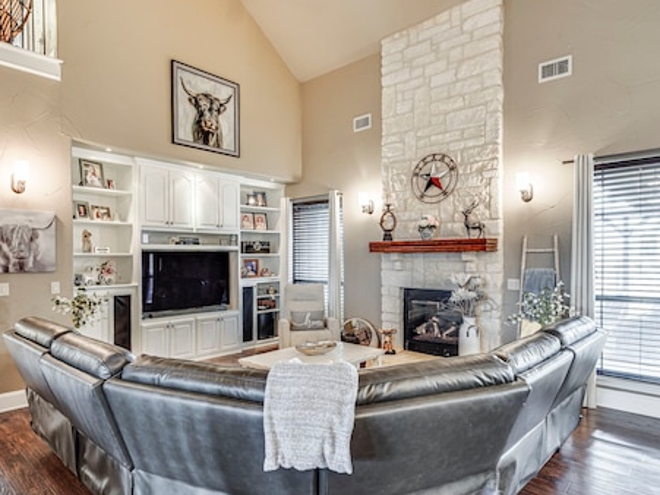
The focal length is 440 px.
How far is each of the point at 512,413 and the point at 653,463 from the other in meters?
1.93

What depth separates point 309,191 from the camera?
685 centimetres

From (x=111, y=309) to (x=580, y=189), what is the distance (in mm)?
5142

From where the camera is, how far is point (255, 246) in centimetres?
685

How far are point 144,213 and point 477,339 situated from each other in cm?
418

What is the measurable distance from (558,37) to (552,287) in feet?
8.38

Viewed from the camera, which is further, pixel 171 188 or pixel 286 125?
pixel 286 125

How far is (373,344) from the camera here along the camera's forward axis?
5875 mm

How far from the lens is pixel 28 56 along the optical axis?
13.5 ft

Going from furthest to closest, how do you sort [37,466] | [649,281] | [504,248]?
[504,248]
[649,281]
[37,466]

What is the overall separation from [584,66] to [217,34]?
14.6 ft

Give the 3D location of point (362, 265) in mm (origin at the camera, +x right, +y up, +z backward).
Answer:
(445, -259, -6255)

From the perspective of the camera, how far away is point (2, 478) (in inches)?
108

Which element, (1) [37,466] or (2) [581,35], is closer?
(1) [37,466]

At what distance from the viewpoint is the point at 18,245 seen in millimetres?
4076

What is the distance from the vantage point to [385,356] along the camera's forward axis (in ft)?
16.2

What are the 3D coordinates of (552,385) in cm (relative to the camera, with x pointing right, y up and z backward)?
(124, -77, -252)

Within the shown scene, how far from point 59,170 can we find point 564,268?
17.2 ft

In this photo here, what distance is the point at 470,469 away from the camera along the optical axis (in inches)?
80.6

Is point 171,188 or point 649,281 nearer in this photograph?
point 649,281

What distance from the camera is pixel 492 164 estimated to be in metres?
4.99

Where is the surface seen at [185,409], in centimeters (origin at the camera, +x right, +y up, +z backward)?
(-59, -66, -176)

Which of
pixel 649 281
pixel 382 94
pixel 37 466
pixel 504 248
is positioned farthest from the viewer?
pixel 382 94
